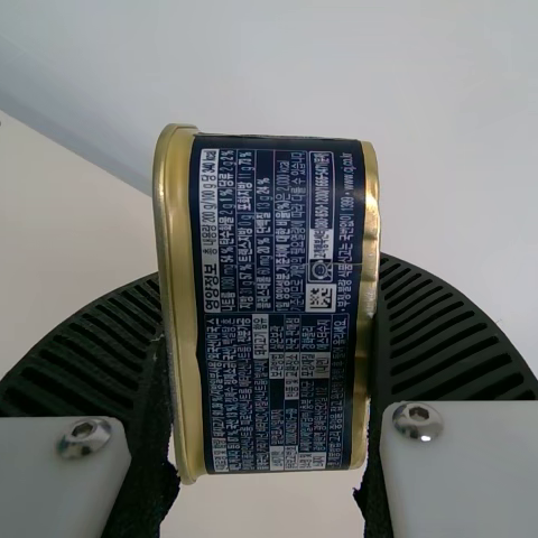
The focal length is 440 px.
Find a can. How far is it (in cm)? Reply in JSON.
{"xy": [269, 219], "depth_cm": 9.4}
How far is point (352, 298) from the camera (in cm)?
10.0
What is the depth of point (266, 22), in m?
0.404
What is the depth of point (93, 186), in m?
0.439
